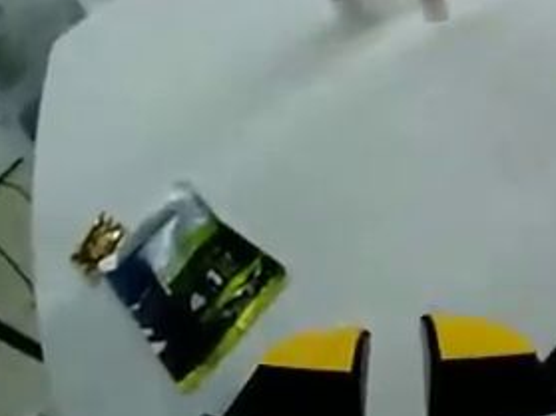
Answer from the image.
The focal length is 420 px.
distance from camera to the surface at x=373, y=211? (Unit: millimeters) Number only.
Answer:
286
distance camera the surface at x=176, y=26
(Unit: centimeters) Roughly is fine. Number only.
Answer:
63
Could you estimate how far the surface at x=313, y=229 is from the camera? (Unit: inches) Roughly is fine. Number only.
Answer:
12
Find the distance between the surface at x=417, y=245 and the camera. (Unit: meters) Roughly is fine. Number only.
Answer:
0.26
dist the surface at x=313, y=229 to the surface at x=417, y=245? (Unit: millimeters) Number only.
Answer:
75
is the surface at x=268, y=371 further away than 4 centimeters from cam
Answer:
yep
